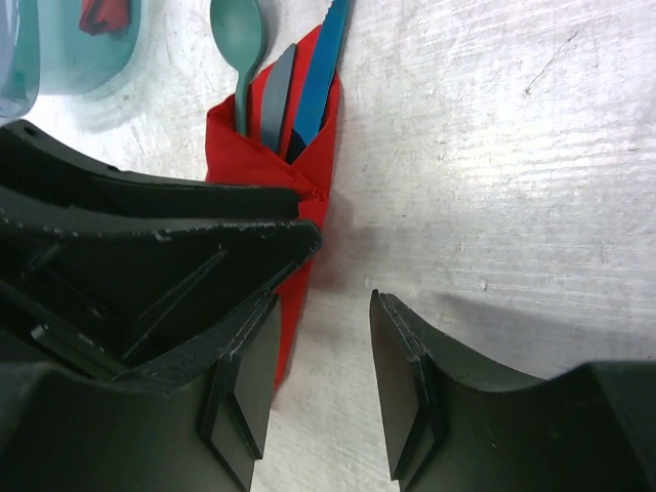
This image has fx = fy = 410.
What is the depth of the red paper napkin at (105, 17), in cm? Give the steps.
Physical size: about 3.3 cm
Edges: (81, 17), (128, 17)
Size in pixels = 128 - 81 = 47 px
Distance = focal length * physical size / size in pixels = 410 * 3.3 / 47 = 28.8 cm
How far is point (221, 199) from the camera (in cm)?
17.6
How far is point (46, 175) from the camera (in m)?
0.153
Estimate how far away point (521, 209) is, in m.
0.138
